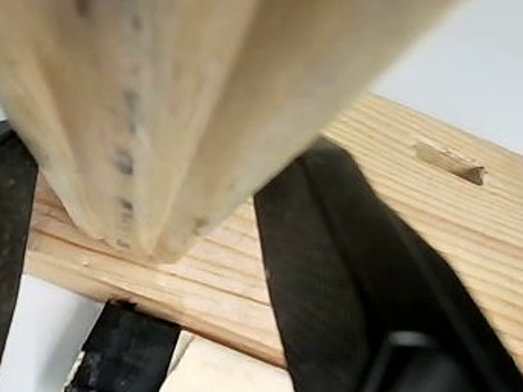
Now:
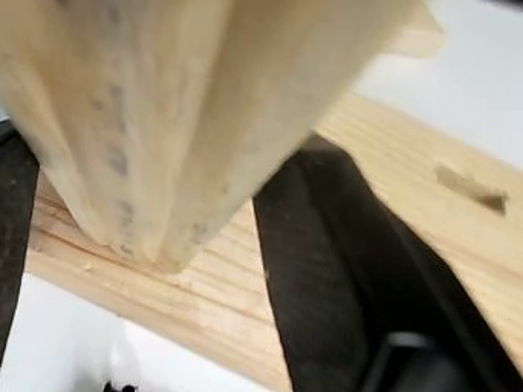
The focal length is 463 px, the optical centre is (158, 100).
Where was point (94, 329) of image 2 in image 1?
hidden
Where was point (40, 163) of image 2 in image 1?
on the gripper
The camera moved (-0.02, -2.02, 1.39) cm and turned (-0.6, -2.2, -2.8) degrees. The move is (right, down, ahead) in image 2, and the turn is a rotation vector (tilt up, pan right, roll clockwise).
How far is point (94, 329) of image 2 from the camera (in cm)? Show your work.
Match in image 1: hidden, so can't triangulate
Estimated depth ≈ 16.7 cm
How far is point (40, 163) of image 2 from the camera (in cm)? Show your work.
Match in image 1: it moves with the camera, so can't triangulate
Estimated depth ≈ 9.1 cm
